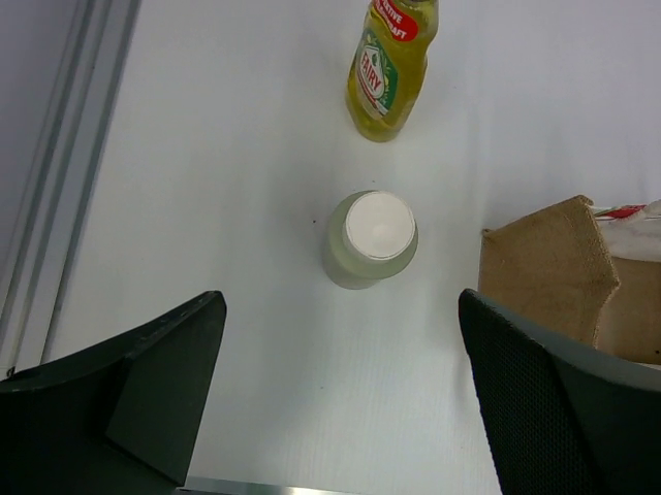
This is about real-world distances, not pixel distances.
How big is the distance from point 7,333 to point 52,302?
0.169 ft

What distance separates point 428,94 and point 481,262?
7.98 inches

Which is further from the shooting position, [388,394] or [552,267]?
[388,394]

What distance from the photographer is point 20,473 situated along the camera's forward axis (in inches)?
2.43

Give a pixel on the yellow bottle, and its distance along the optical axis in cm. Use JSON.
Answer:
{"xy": [389, 70], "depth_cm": 33.7}

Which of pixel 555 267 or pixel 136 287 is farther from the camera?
pixel 136 287

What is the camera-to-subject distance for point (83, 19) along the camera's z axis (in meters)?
0.47

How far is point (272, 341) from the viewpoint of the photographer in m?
0.40

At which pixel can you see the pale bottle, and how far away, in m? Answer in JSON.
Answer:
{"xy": [372, 240], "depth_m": 0.270}

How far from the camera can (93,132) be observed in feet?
1.45

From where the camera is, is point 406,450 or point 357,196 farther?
point 406,450

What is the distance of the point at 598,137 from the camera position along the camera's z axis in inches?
18.60

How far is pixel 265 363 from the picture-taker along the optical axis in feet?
1.31

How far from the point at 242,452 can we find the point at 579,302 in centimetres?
32.5

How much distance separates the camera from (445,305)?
0.42 metres

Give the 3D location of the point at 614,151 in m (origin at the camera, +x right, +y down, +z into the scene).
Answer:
(0.328, -0.115, 0.471)

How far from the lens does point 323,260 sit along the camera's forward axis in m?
0.42

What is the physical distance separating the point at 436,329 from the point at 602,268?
6.85 inches

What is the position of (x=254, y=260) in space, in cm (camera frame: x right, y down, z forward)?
(-8.4, 1.3, 41.7)
